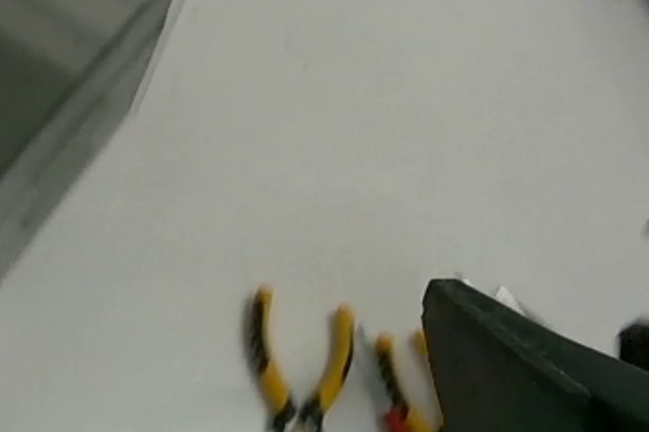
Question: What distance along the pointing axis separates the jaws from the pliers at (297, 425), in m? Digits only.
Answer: 0.109

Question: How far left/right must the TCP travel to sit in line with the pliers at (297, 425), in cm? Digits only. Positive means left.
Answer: -4.8

